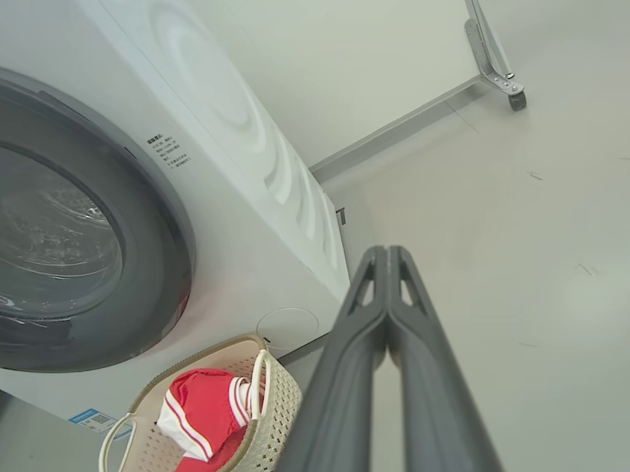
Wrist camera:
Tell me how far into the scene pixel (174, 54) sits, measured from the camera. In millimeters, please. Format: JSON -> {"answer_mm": 577}
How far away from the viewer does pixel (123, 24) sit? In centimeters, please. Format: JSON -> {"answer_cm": 47.1}
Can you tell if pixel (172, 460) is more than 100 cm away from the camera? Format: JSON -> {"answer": false}
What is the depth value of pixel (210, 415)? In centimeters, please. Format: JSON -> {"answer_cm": 54.5}
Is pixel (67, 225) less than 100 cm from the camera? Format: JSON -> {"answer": true}
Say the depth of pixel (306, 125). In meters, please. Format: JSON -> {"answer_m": 1.084}
